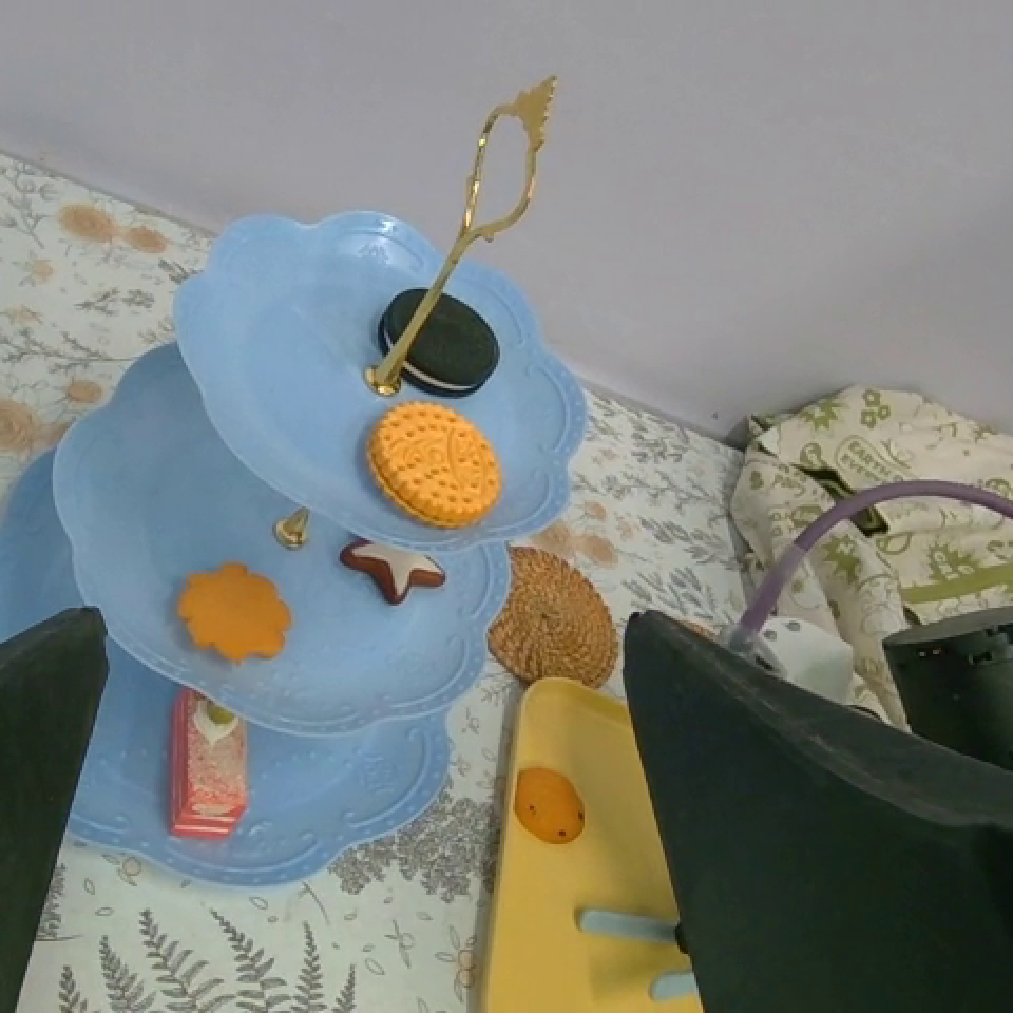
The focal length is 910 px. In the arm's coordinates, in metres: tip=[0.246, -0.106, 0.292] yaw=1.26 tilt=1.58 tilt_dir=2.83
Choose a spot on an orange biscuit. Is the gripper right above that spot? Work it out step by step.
Orange biscuit: at (433, 463)
Spot straight below the gripper: (86, 1003)
Offset right in the image ≈ 0.055 m
Offset up in the image ≈ 0.127 m
Image right, in the arm's axes = (cos(yaw), sin(yaw)) = (cos(1.26), sin(1.26)) = (0.306, 0.952)
Image up, in the arm's axes = (-sin(yaw), cos(yaw)) = (-0.952, 0.306)
Move = offset right × image right + offset up × image up = 0.055 × (0.306, 0.952) + 0.127 × (-0.952, 0.306) = (-0.104, 0.091) m
New position = tip + move = (0.246, -0.106) + (-0.104, 0.091) = (0.142, -0.015) m
Distance to move = √((-0.104)² + 0.091²) = 0.138 m
Lined up (within 0.02 m)? 0.138 ≥ 0.02, so no
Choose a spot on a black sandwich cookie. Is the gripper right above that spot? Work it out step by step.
Black sandwich cookie: at (452, 357)
Spot straight below the gripper: (86, 1003)
Offset right in the image ≈ 0.063 m
Offset up in the image ≈ 0.180 m
Image right, in the arm's axes = (cos(yaw), sin(yaw)) = (cos(1.26), sin(1.26)) = (0.306, 0.952)
Image up, in the arm's axes = (-sin(yaw), cos(yaw)) = (-0.952, 0.306)
Move = offset right × image right + offset up × image up = 0.063 × (0.306, 0.952) + 0.180 × (-0.952, 0.306) = (-0.152, 0.115) m
New position = tip + move = (0.246, -0.106) + (-0.152, 0.115) = (0.094, 0.009) m
Distance to move = √((-0.152)² + 0.115²) = 0.191 m
Lined up (within 0.02 m)? 0.191 ≥ 0.02, so no
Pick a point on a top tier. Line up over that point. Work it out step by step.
Top tier: at (279, 311)
Spot straight below the gripper: (86, 1003)
Offset right in the image ≈ -0.002 m
Offset up in the image ≈ 0.183 m
Image right, in the arm's axes = (cos(yaw), sin(yaw)) = (cos(1.26), sin(1.26)) = (0.306, 0.952)
Image up, in the arm's axes = (-sin(yaw), cos(yaw)) = (-0.952, 0.306)
Move = offset right × image right + offset up × image up = -0.002 × (0.306, 0.952) + 0.183 × (-0.952, 0.306) = (-0.175, 0.054) m
New position = tip + move = (0.246, -0.106) + (-0.175, 0.054) = (0.071, -0.052) m
Distance to move = √((-0.175)² + 0.054²) = 0.183 m
Already lined up (within 0.02 m)? 0.183 ≥ 0.02, so no
